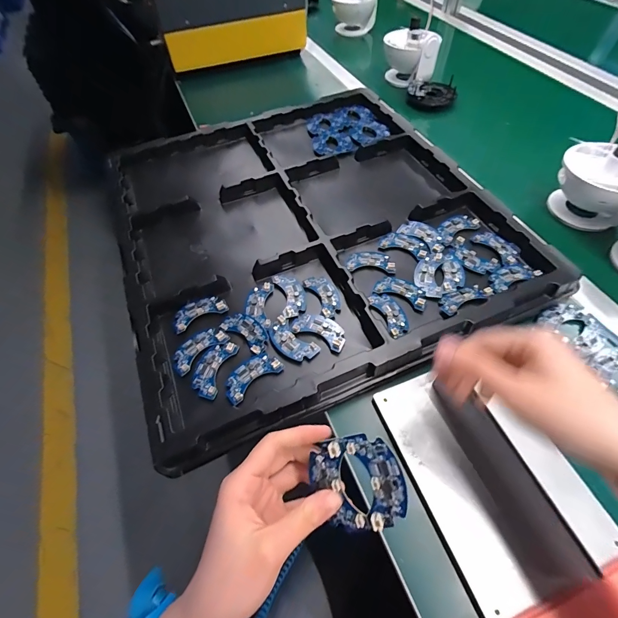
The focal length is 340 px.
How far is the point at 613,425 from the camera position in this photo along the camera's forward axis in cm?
19.5

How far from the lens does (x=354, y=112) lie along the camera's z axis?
0.650 m

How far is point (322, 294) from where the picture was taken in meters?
0.415

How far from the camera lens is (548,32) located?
1247 mm

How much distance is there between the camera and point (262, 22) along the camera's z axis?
2.553ft

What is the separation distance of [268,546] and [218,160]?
57.2 centimetres

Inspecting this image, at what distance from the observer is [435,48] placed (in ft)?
2.284

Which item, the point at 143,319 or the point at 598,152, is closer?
the point at 143,319

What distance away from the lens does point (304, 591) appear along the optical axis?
0.436m

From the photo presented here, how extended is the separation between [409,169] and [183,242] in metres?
0.377

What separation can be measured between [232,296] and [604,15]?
1.550m

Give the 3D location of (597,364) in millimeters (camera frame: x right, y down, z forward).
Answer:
(318, 61, 372)

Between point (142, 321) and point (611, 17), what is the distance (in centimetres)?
163.7

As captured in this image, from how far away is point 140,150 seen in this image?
571 mm

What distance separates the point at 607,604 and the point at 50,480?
1331 mm

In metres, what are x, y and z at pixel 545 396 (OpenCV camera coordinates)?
(0.153, 0.057, 0.218)

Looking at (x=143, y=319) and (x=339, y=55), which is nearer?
(x=143, y=319)

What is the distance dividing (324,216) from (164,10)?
1.974ft

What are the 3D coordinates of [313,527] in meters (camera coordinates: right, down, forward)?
(0.003, 0.147, 0.228)

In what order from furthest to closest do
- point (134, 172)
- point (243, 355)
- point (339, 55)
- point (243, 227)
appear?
1. point (339, 55)
2. point (134, 172)
3. point (243, 227)
4. point (243, 355)

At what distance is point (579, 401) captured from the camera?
0.682 feet

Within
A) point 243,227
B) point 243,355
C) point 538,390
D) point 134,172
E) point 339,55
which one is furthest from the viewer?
point 339,55

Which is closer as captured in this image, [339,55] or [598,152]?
[598,152]
